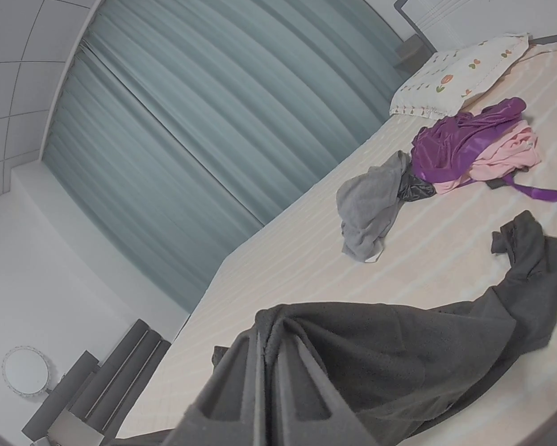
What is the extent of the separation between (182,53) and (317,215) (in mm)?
1586

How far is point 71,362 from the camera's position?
1.59m

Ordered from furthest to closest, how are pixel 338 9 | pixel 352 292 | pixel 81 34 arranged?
pixel 81 34 > pixel 338 9 > pixel 352 292

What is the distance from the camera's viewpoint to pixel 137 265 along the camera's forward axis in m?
2.46

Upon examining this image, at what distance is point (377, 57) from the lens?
1284mm

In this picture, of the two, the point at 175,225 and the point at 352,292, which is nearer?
the point at 352,292

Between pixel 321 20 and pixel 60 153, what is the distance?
300.5 cm

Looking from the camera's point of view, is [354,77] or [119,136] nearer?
[354,77]

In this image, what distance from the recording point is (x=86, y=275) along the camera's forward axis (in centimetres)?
205.6

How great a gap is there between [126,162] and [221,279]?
1.50 metres

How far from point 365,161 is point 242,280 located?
78.1 cm

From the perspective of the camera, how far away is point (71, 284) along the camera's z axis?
2.00 metres

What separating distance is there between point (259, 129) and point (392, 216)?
1.32 meters

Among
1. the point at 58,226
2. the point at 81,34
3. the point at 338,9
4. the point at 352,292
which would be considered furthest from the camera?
the point at 58,226

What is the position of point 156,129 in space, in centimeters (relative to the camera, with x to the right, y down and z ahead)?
(-101.9, -77.8, 169.4)

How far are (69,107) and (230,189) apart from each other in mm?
2028

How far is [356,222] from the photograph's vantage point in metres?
0.52

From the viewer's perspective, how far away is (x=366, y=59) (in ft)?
4.26

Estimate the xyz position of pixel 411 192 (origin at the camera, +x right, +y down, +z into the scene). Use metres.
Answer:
(0.325, -0.070, 0.520)

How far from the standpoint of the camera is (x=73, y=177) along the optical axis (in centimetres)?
206.3

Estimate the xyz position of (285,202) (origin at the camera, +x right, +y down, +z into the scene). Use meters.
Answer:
(0.055, -0.163, 1.822)

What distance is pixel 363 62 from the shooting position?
1.31 meters

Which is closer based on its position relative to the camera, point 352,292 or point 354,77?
point 352,292
